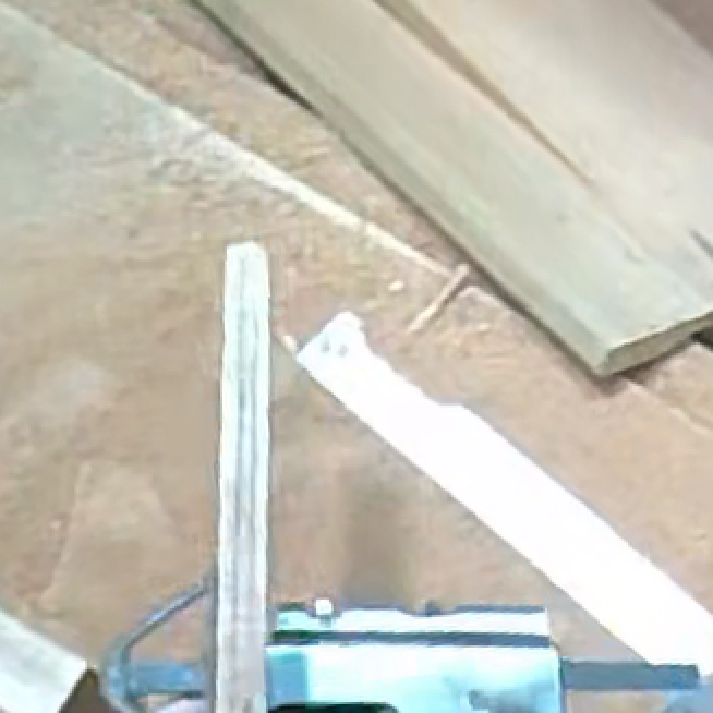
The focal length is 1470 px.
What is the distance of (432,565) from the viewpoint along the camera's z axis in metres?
0.739

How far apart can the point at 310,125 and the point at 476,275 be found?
14.0cm

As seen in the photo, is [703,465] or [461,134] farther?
[461,134]

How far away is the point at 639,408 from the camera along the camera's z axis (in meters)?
0.781

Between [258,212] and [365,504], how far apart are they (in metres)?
0.181

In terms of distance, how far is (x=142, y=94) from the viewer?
0.863 metres

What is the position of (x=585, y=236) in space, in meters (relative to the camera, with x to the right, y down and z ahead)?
(0.129, -0.068, 0.828)

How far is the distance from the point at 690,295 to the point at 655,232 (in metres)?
0.045

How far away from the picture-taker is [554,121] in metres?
0.867

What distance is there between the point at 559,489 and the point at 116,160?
31.1 centimetres

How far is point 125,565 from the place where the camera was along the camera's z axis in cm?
76.8

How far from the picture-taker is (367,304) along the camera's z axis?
0.803 metres

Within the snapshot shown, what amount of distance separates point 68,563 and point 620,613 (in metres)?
0.288

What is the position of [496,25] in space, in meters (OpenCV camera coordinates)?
(0.086, -0.203, 0.911)

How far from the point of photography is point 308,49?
895 mm

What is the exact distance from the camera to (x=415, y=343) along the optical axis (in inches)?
31.37

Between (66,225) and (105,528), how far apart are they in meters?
0.175

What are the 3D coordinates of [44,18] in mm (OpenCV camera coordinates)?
(-181, -196, 877)

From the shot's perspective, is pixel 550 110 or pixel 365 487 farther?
pixel 550 110

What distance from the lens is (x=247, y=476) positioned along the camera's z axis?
53.2 cm
